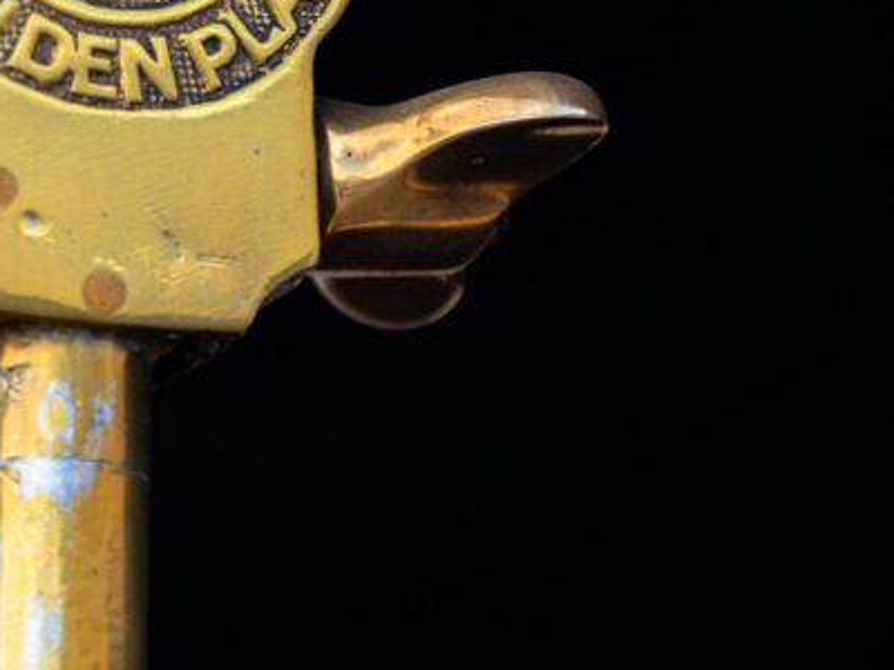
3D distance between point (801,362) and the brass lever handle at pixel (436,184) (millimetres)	188
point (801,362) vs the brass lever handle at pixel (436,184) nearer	brass lever handle at pixel (436,184)
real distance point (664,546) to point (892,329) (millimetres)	51
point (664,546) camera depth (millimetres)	603
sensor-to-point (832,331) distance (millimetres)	604
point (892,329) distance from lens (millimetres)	604
